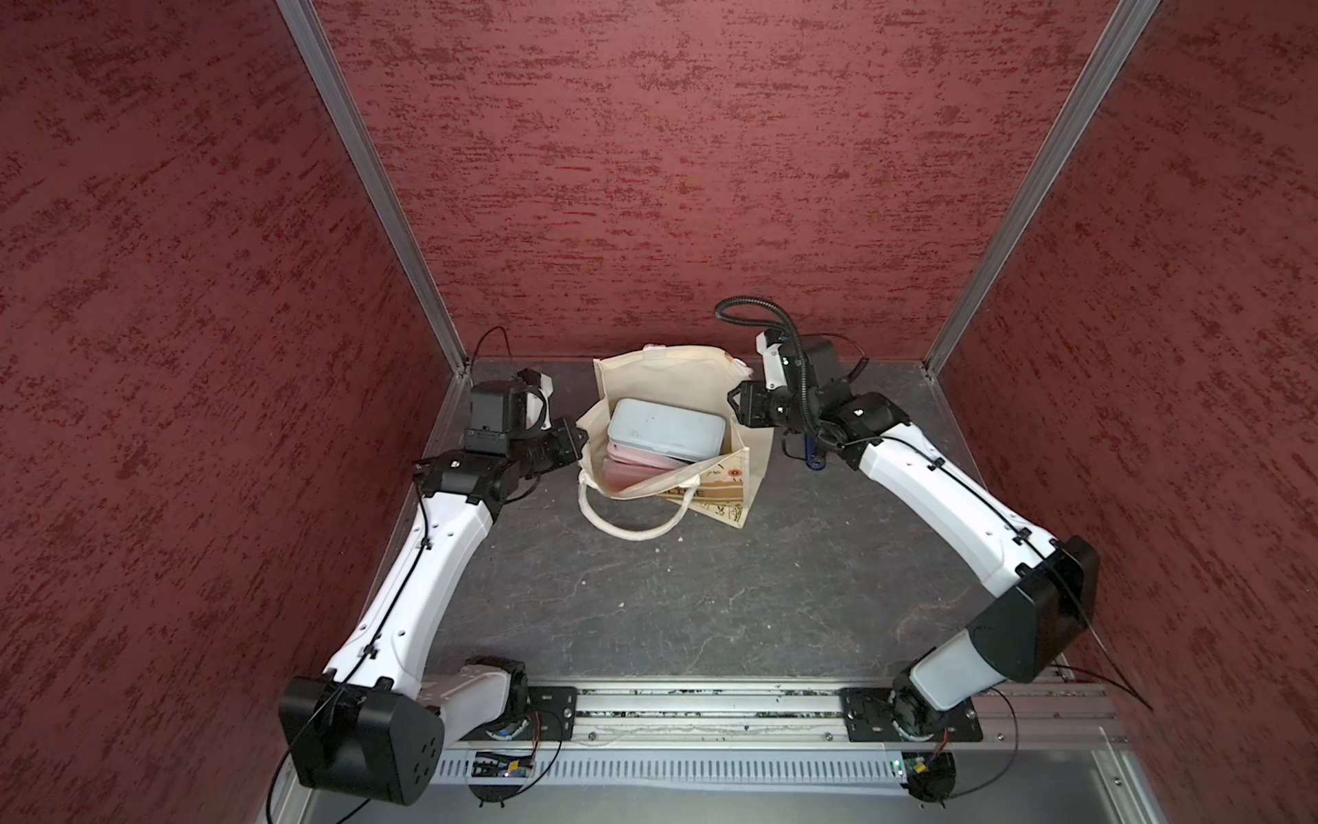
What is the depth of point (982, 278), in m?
1.059
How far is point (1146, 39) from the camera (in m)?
0.717
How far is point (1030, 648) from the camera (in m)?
0.436
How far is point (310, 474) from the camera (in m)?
0.764
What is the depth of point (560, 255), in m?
1.029
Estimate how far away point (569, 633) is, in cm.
83.1
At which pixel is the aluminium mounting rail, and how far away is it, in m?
(609, 715), 0.764 m
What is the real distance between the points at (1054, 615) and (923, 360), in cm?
94.4
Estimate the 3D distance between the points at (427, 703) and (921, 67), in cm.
107.1
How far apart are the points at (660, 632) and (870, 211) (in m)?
0.863
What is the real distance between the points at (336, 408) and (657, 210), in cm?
65.8
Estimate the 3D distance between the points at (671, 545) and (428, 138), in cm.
83.8
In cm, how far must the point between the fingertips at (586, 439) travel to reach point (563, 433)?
10.7
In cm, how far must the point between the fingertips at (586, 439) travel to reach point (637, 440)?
12.2
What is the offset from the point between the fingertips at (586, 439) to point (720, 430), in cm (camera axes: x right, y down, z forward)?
22.0, -1.0, 9.7
